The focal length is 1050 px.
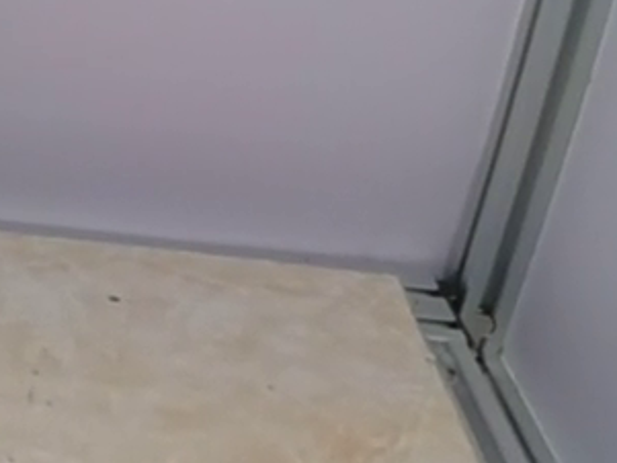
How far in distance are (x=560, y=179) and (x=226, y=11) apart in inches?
7.00

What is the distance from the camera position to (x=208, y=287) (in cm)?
44.8

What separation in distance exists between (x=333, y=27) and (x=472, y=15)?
0.220 feet

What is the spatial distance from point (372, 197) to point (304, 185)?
0.116 ft

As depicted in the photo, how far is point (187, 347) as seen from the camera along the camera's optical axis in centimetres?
40.5

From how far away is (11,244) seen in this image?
1.464 feet

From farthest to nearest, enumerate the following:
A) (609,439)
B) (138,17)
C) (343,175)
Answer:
(343,175) > (138,17) > (609,439)

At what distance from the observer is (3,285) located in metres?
0.41

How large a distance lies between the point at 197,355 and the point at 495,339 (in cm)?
16.9

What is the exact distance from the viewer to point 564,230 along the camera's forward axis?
1.608 ft

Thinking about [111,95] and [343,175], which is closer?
[111,95]

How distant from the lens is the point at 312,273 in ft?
1.57

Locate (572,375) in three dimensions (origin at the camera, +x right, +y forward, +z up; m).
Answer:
(0.118, 0.459, -0.063)

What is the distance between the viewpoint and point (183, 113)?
0.48 meters

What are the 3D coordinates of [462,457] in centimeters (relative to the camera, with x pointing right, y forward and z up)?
(5.7, 37.8, -8.2)

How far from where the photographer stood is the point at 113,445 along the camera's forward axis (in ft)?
1.12

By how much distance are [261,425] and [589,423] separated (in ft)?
0.51

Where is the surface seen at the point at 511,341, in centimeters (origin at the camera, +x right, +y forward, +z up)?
(10.0, 51.1, -5.3)

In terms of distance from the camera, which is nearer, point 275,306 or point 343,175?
point 275,306

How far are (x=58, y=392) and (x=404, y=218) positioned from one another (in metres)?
0.23

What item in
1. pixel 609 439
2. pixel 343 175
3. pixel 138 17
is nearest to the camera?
pixel 609 439

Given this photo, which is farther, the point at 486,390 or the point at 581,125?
the point at 581,125

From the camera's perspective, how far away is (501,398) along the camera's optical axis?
1.465ft
